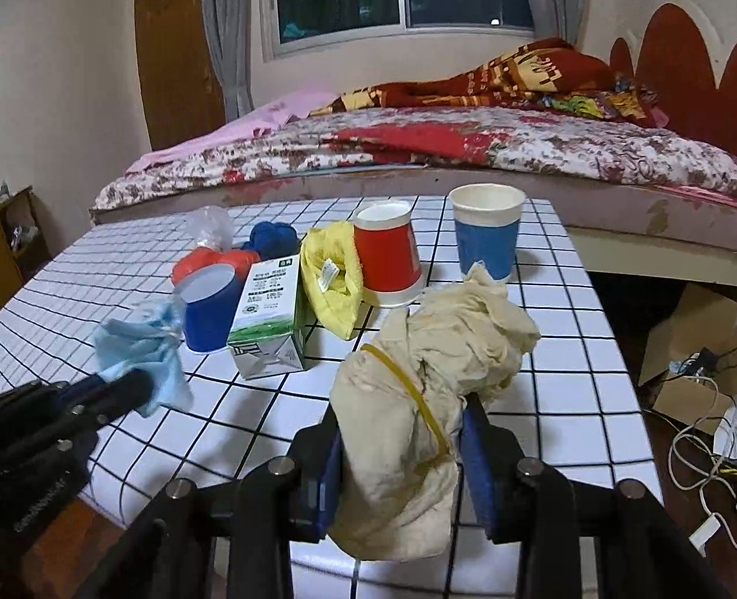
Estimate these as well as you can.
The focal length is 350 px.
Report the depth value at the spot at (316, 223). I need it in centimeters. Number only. 50.0
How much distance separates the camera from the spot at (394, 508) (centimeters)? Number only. 9.1
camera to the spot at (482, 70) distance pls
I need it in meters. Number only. 1.393
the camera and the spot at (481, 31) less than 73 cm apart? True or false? False.
